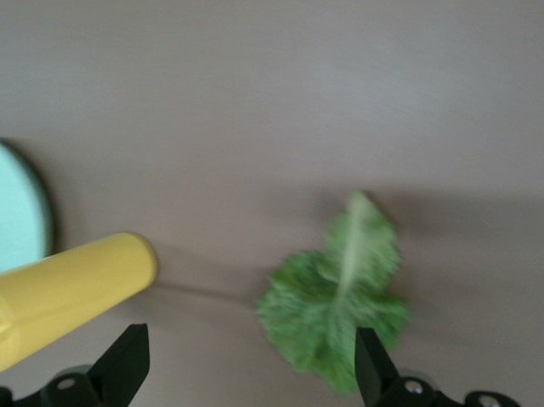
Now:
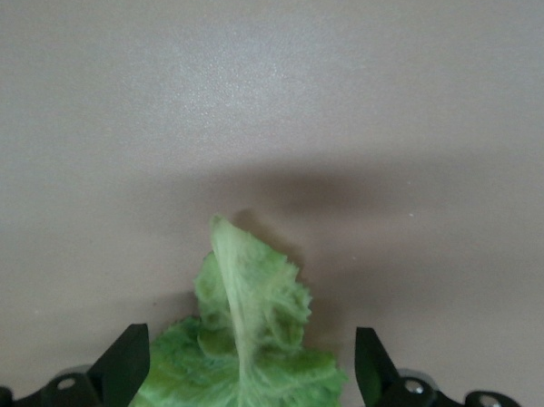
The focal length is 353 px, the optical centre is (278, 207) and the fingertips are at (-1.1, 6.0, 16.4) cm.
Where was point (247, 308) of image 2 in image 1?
[357, 251]
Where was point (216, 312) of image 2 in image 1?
[335, 250]
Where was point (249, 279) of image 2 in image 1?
[364, 233]
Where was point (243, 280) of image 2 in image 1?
[361, 232]
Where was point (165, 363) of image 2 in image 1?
[291, 274]
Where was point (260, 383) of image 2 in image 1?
[351, 302]
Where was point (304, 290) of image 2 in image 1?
[396, 252]
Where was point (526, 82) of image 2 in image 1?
out of view
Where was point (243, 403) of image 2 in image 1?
[335, 312]
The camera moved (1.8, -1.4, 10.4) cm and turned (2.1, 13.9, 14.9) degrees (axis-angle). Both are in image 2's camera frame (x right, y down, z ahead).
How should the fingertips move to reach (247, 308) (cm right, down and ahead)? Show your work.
Match in image 1: (357, 251)
Lens distortion: small
With the camera's turn undone = (357, 251) rotated by (-2.1, -13.9, -14.9) degrees = (281, 252)
Parallax in y = 252 - 308 = -56 px
Pixels from centre = 252 - 207 = 45 px
Depth = (focal length * move down - pixels from centre * move ahead) / parallax = (353 * (-1.4) - 45 * 10.4) / (-56) = (-494.2 - 468) / (-56) = -962.2 / (-56) = 17.2 cm
Right of the camera = (x - centre x) * depth / focal length = (247 - 278) * 17.2 / 353 = -1.5 cm
Down from the camera = (y - centre y) * depth / focal length = (308 - 207) * 17.2 / 353 = 4.9 cm
Offset = (right, down, depth) - fingertips = (-1.5, 4.9, 17.2) - (-1.1, 6.0, 16.4) = (-0.4, -1.1, 0.8) cm
Is that point where the fingertips would close? maybe
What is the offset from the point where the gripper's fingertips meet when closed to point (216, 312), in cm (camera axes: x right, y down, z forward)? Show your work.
Match in image 1: (335, 250)
Lens distortion: small
With the camera's turn undone = (335, 250) rotated by (-2.1, -13.9, -14.9) degrees = (261, 258)
Parallax in y = 258 - 312 = -54 px
Pixels from centre = 258 - 207 = 51 px
Depth = (focal length * move down - pixels from centre * move ahead) / parallax = (353 * (-1.4) - 51 * 10.4) / (-54) = (-494.2 - 530.4) / (-54) = -1024.6 / (-54) = 19.0 cm
Right of the camera = (x - centre x) * depth / focal length = (216 - 278) * 19.0 / 353 = -3.3 cm
Down from the camera = (y - centre y) * depth / focal length = (312 - 207) * 19.0 / 353 = 5.7 cm
Offset = (right, down, depth) - fingertips = (-3.3, 5.7, 19.0) - (-1.1, 6.0, 16.4) = (-2.2, -0.3, 2.6) cm
Is that point where the fingertips would close? no
